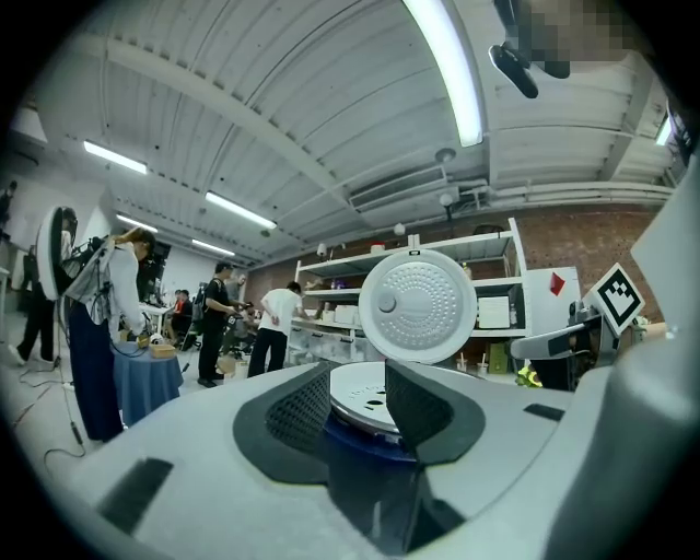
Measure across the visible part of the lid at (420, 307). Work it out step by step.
Real size ≈ 26.3 cm
Edge pixels: (359, 307), (476, 307)
Size in pixels = 476 - 359 = 117 px
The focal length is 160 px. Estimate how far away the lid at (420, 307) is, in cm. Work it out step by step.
Depth = focal length · real size / size in pixels = 160 · 26.3 / 117 = 36.0 cm
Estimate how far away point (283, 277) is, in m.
4.054
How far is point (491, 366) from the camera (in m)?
1.151
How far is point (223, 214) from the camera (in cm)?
269.1
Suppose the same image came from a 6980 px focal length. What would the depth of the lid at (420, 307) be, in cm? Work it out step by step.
Depth = focal length · real size / size in pixels = 6980 · 26.3 / 117 = 1569.0 cm
